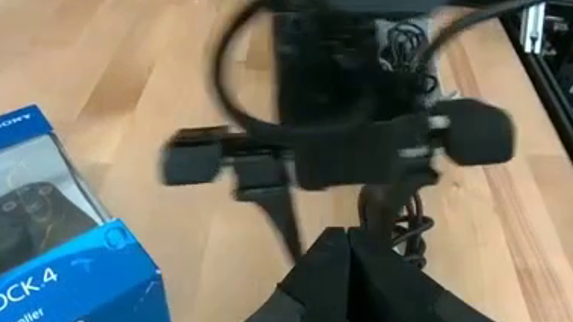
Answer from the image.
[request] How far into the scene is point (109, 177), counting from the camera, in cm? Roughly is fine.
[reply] Around 40 centimeters.
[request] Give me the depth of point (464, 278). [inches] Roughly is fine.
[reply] Around 14 inches.
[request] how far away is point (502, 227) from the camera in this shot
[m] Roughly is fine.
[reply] Around 0.40 meters.
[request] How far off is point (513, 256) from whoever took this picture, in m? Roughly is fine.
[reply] Around 0.38 meters.
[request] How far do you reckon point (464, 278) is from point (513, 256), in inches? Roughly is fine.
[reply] Around 2 inches.
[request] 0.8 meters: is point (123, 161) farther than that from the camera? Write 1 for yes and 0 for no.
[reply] 0
